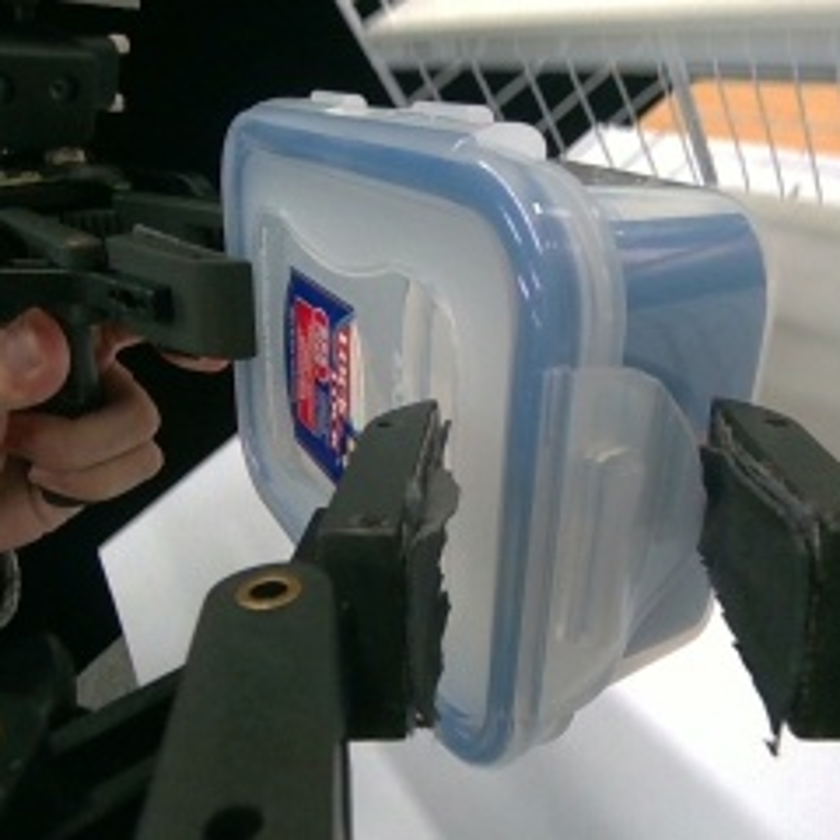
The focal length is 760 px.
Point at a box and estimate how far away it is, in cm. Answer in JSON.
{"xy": [509, 288], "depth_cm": 8.8}
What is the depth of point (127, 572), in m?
0.48
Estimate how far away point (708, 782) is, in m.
0.26
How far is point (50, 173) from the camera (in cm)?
21.9
